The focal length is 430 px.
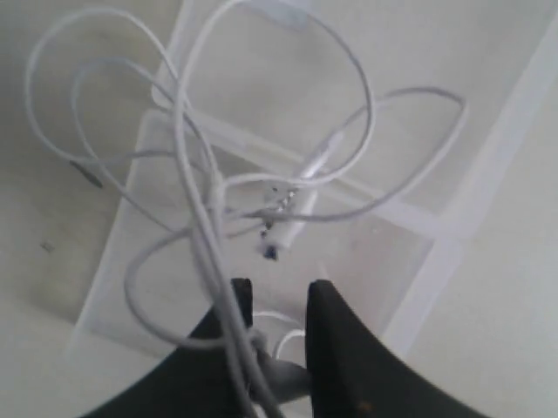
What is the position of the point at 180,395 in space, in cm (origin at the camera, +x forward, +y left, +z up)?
(6.6, 1.5, -3.1)

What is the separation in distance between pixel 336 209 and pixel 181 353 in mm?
90

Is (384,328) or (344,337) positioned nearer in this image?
(344,337)

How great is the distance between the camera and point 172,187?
0.155m

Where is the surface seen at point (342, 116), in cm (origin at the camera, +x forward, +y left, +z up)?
(14.8, -2.2, 2.6)

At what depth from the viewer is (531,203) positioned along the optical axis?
0.155 metres

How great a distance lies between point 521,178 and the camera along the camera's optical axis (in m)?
0.153

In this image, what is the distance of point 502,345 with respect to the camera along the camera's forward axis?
16.8 cm

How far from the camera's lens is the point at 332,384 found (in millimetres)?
71

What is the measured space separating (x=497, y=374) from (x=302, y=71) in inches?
5.46

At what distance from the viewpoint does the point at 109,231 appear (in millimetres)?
160

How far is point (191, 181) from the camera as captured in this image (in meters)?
0.154

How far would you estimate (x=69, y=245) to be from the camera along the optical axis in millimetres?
162

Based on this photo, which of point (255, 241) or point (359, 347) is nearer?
point (359, 347)

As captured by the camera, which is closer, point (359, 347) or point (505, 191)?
point (359, 347)

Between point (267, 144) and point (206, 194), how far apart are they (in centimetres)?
2.8

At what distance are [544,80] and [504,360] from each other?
0.106m

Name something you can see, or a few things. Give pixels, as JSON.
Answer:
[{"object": "thin white earphone cable", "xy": [210, 228]}]
